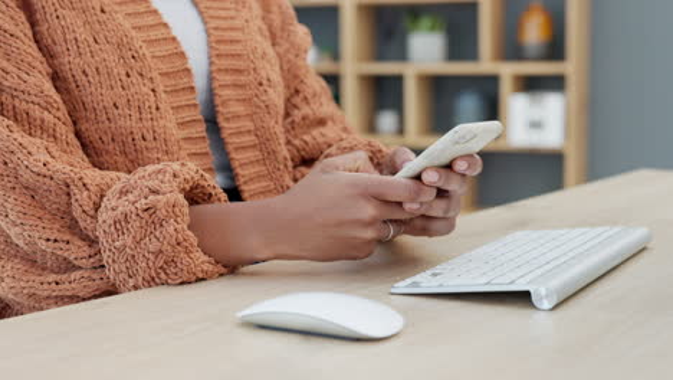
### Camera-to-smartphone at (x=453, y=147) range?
109.9 centimeters

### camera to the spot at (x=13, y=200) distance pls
115.0 centimeters

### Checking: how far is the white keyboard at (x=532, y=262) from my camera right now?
111.1 centimeters

